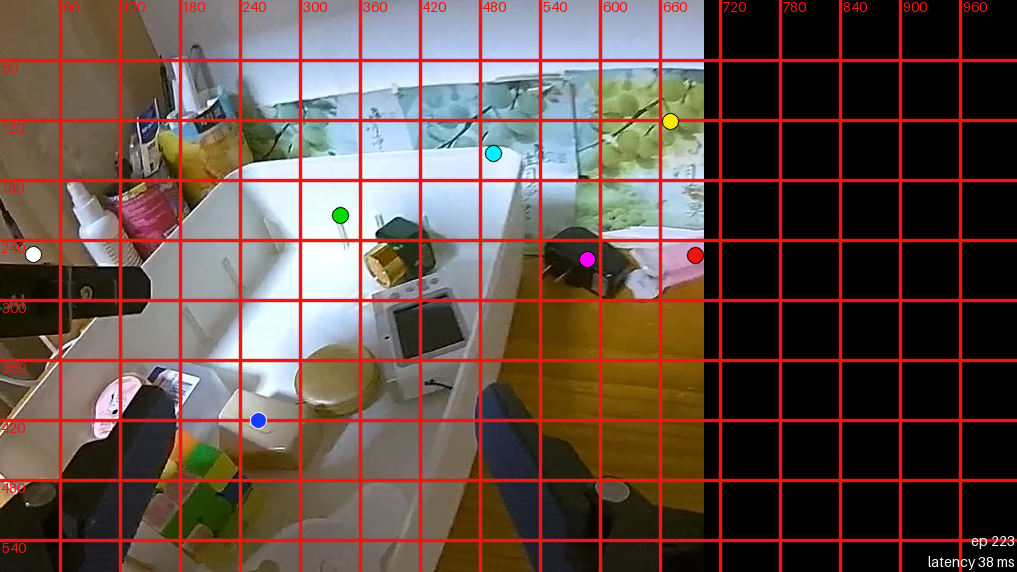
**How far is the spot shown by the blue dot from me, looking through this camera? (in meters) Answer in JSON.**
{"answer_m": 0.282}

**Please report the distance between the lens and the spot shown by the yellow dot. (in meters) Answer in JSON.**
{"answer_m": 0.333}

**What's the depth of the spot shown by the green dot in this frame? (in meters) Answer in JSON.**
{"answer_m": 0.400}

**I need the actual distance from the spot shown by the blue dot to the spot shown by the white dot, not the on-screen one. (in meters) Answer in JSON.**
{"answer_m": 0.282}

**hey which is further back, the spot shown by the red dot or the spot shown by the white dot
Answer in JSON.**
{"answer": "spot shown by the white dot"}

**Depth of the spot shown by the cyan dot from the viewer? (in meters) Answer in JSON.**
{"answer_m": 0.309}

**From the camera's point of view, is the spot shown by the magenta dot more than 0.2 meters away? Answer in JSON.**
{"answer": true}

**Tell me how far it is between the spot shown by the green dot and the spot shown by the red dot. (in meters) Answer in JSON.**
{"answer_m": 0.276}

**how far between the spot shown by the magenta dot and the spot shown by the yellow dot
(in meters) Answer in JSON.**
{"answer_m": 0.166}

